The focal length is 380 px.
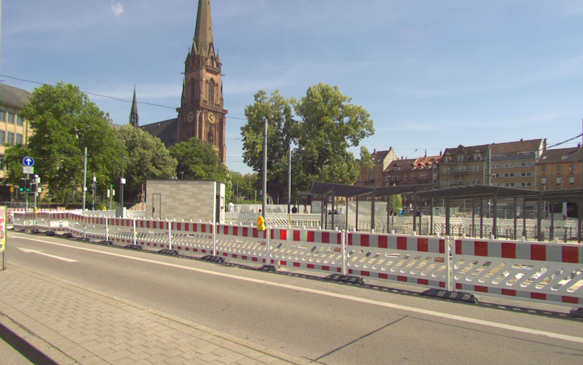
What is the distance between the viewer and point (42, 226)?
1935 cm

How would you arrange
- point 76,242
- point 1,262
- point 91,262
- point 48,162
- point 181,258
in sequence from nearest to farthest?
point 1,262, point 91,262, point 181,258, point 76,242, point 48,162

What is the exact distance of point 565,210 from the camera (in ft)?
124

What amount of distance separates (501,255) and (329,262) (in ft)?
16.5

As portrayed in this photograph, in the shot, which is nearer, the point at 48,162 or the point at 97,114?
the point at 48,162

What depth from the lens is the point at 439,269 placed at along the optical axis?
10131mm

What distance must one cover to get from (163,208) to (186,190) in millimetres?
1560

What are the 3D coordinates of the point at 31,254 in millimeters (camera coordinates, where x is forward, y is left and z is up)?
(10675, 7717, -2065)

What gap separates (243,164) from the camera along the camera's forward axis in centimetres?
6083

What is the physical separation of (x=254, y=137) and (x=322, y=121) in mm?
10588

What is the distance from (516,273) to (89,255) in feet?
37.4

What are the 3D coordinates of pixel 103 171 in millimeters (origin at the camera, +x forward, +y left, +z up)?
(59773, 30458, 1738)

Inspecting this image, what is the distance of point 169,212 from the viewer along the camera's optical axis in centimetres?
1949

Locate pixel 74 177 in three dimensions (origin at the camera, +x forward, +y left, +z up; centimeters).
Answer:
(6645, 3944, 84)

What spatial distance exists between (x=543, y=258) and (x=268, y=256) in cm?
745

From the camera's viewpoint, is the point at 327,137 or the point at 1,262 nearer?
the point at 1,262

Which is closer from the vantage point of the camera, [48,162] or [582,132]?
[582,132]

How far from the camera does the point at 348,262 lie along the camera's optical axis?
36.4 ft

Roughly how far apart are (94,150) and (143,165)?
28.6ft

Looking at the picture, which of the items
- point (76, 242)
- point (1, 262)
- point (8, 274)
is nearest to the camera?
point (8, 274)

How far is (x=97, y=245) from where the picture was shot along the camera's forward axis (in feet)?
48.2

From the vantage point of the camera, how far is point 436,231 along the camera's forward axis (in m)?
24.3

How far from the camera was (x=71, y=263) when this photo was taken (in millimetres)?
9094
